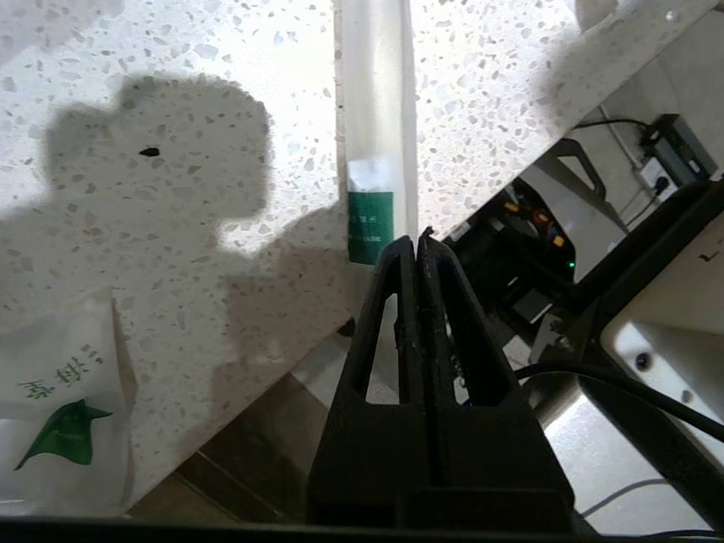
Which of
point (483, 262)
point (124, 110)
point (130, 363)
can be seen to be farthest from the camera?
point (483, 262)

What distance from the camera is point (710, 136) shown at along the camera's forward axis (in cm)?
130.3

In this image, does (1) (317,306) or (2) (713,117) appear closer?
(1) (317,306)

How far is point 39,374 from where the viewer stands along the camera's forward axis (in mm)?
163

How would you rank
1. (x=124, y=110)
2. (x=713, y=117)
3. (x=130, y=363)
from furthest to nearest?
(x=713, y=117) → (x=130, y=363) → (x=124, y=110)

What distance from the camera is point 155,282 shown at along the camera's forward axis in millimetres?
190

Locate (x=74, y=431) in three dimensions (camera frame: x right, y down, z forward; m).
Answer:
(-0.102, 0.057, 0.175)

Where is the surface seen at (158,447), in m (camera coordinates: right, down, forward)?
(-0.087, 0.075, 0.209)

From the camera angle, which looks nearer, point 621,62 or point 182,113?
point 182,113

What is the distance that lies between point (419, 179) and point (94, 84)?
4.85 inches

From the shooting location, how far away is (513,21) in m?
0.20

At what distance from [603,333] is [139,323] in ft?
0.87

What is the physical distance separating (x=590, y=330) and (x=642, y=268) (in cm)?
6.1

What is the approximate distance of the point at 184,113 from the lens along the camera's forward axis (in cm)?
17.7

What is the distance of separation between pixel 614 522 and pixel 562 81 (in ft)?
0.83

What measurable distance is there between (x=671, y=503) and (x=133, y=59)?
0.36 m

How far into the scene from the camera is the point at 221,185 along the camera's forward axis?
187 millimetres

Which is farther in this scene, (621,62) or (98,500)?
(621,62)

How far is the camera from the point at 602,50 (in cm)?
21.2

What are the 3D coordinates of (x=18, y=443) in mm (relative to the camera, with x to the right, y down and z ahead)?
(-112, 56, 162)

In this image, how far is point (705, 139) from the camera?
1300 mm

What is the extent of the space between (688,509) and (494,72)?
28.3 centimetres

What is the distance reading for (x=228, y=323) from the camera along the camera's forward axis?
20.2cm
